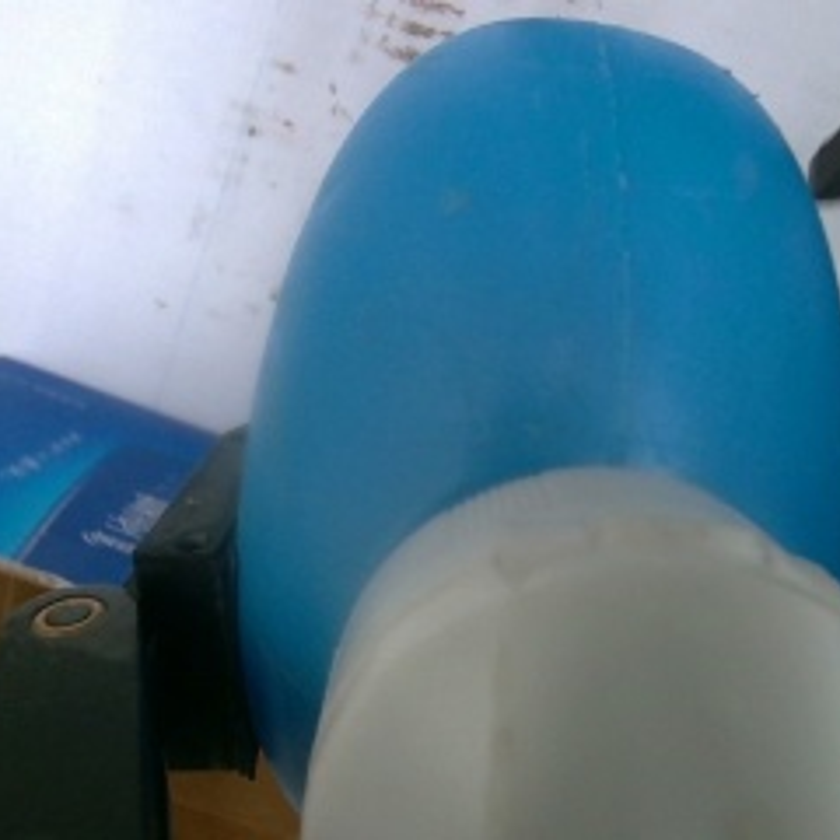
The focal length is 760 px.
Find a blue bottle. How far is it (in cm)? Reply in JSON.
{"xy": [561, 306], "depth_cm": 7.7}
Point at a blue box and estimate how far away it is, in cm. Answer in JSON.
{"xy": [29, 470], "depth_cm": 29.2}
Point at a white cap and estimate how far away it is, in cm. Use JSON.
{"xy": [617, 677], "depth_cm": 5.5}
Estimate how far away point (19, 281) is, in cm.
37.5
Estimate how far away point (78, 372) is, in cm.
38.7
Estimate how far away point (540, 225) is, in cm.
7.9
